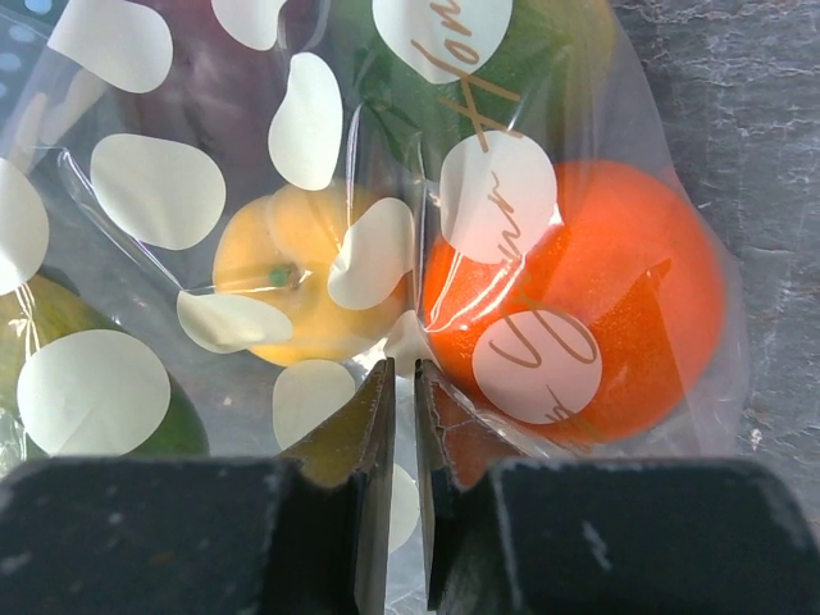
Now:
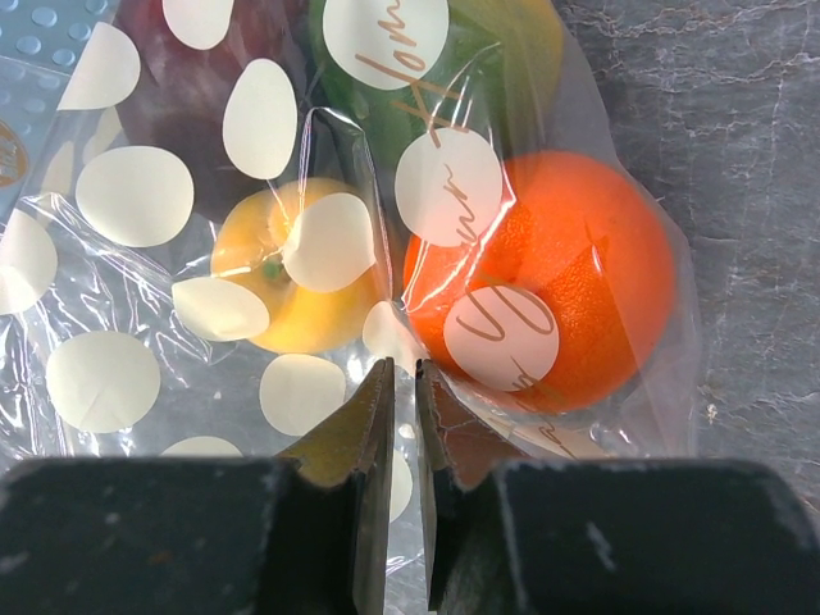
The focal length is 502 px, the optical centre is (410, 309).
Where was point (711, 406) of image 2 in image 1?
[755, 431]
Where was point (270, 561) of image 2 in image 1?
on the gripper
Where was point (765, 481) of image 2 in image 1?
on the gripper
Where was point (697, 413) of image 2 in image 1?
[739, 438]
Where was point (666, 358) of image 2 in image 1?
[708, 379]
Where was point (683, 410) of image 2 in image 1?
[724, 435]
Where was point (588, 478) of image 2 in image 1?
on the gripper
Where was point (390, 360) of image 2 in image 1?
moved
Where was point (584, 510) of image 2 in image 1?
on the gripper
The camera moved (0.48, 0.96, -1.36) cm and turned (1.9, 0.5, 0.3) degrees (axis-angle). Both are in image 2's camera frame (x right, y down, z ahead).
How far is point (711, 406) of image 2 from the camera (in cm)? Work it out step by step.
Match in image 1: (755, 431)
Lens distortion: small
Without the rotation = (755, 431) rotated by (-1.9, -0.5, -0.3) degrees = (752, 446)
Parallax in x = 752 - 711 = 41 px
Pixels from centre = 752 - 410 = 342 px
Depth = (focal length × move right - pixels from centre × move ahead) / parallax = (502 × 0.48 - 342 × (-1.36)) / 41 = (240.96 - (-465.12)) / 41 = 706.08 / 41 = 17.2 cm
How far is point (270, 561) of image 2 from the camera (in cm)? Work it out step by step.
Match in image 1: it moves with the camera, so can't triangulate
Depth by eye ≈ 3.5 cm
